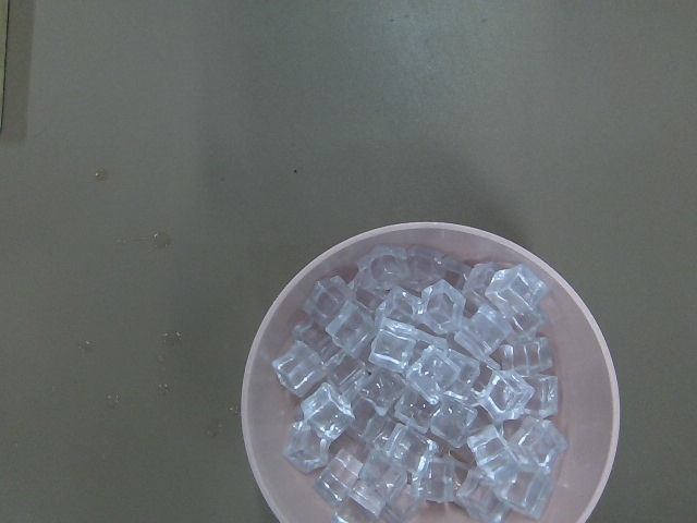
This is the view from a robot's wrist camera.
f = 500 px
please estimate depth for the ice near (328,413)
Around 11.7 in.
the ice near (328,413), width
About 1.0 in, judging by the image.
